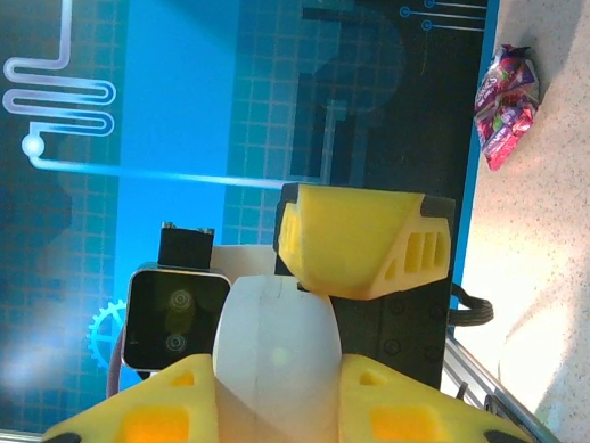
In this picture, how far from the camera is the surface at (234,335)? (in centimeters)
Depth: 8.6 cm.
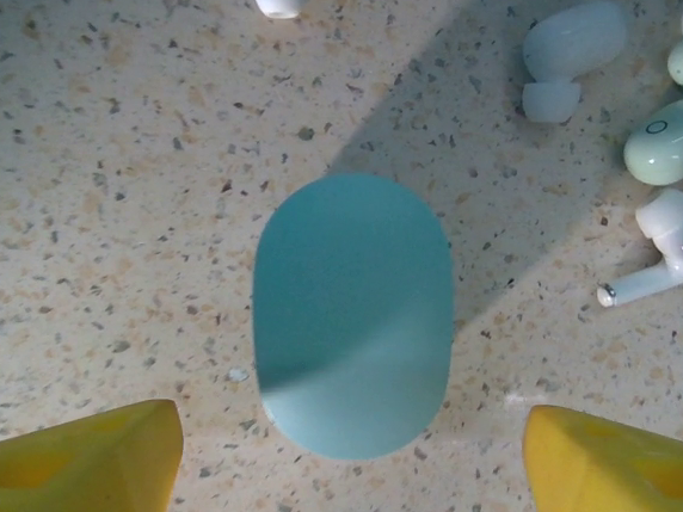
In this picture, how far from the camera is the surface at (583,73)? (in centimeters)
Depth: 10.3 cm.
